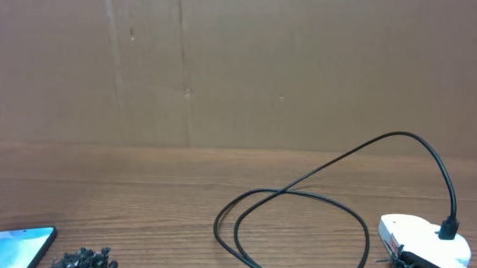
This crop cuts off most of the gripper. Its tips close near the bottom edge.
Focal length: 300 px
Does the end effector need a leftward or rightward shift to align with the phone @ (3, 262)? Going by the photo, left.
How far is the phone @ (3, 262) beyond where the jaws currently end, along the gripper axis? Roughly 17.3 cm ahead of the tips.
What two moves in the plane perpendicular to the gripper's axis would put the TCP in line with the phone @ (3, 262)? Move 27.5 cm to the left and 17.0 cm down.
